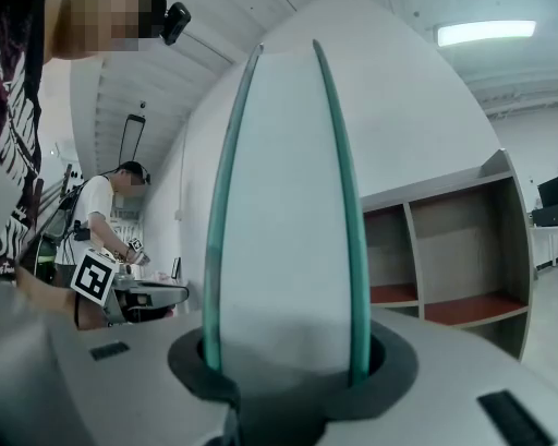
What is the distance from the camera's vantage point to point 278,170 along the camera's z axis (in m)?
0.073

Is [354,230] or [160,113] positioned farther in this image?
[160,113]

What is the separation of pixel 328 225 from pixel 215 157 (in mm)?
1174

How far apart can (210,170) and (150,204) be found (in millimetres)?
2384

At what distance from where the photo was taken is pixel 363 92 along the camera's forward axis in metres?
0.440

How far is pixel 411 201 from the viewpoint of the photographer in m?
0.270

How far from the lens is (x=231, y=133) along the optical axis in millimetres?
77

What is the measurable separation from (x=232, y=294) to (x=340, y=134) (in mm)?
90

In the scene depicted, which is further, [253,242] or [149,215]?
[149,215]

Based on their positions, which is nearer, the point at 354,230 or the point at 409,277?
the point at 354,230

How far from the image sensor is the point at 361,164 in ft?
1.487

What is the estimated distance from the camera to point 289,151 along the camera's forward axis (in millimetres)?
75

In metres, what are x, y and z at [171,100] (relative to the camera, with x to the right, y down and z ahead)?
(-1.202, -1.321, 1.401)

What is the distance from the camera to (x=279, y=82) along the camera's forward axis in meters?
0.086

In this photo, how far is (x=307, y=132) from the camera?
0.077 m

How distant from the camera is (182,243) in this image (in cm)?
135.7

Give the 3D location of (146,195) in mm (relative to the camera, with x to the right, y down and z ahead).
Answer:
(-2892, -580, 3086)

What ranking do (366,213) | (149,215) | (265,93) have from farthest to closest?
(149,215) > (366,213) > (265,93)

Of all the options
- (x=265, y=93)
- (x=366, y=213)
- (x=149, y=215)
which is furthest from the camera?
(x=149, y=215)

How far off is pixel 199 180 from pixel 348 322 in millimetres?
1343

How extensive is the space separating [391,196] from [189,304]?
5.230 ft

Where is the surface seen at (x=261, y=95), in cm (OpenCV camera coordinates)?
(-1.2, -7.5, 8.3)

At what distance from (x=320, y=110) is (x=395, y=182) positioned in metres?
0.435
